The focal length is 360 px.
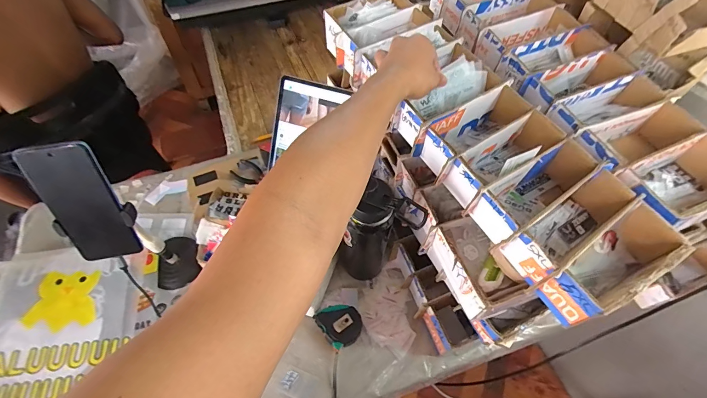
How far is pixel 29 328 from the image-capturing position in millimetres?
608

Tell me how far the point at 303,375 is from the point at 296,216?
1.506ft

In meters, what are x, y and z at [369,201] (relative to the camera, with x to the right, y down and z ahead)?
(0.022, 0.004, 0.501)

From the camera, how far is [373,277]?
718mm

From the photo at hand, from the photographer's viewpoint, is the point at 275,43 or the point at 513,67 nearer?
the point at 513,67

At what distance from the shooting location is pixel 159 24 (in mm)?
1822

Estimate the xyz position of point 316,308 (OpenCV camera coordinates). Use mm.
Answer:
(-68, 202, 659)

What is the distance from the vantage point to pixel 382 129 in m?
0.396

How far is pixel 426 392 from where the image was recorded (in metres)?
1.287

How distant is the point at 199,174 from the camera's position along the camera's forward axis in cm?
85.2

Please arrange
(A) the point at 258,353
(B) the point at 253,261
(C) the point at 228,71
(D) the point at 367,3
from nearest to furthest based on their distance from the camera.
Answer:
(A) the point at 258,353 → (B) the point at 253,261 → (D) the point at 367,3 → (C) the point at 228,71

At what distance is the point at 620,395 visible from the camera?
3.537 feet

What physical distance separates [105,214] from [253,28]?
1020 millimetres

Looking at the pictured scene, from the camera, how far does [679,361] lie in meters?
0.875

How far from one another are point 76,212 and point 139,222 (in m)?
0.356

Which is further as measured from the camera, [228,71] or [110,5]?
[110,5]

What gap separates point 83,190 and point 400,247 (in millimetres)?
495

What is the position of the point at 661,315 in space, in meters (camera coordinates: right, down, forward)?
(0.782, 0.295, 0.907)

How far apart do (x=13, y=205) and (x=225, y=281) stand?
79.66 inches

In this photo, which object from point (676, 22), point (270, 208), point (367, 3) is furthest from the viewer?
point (367, 3)

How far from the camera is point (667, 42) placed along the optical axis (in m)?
0.528

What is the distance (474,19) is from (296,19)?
2.671 feet

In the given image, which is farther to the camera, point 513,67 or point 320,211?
point 513,67
